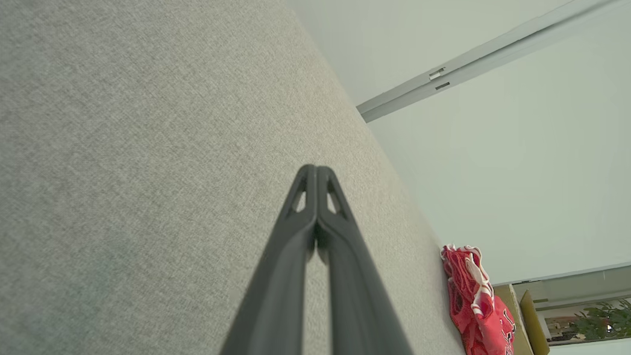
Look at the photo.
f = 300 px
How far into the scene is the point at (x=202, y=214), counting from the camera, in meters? 0.160 m.
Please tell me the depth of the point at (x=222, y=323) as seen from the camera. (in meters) 0.156 m.
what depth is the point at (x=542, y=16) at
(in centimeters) 56.7 cm.
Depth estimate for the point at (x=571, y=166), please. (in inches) 30.1 in.
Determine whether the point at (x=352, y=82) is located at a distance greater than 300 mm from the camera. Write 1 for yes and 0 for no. 1
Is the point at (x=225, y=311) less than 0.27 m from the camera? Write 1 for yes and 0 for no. 1
